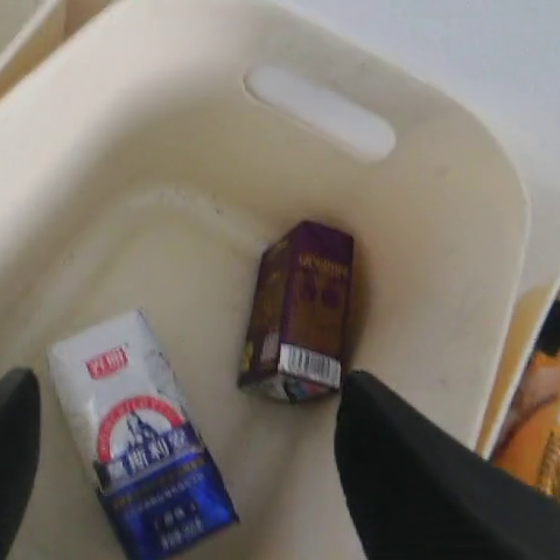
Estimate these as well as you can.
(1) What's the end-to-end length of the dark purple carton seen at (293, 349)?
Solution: It's about 91 mm long.
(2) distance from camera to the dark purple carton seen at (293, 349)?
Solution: The dark purple carton seen at (293, 349) sits about 268 mm away.
